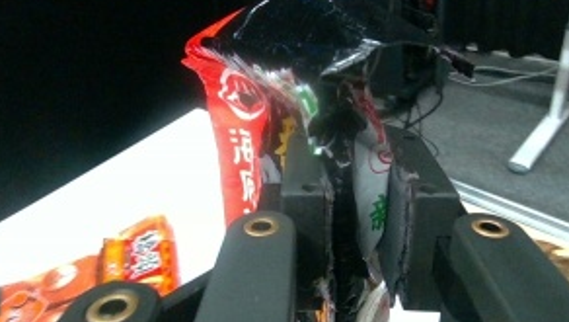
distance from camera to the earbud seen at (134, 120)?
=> The camera can't see the earbud from here.
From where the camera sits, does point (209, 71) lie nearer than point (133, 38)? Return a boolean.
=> true
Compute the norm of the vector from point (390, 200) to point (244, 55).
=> Straight line: 5.0 centimeters.
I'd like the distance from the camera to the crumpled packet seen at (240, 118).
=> I'd say 16.2 centimeters.
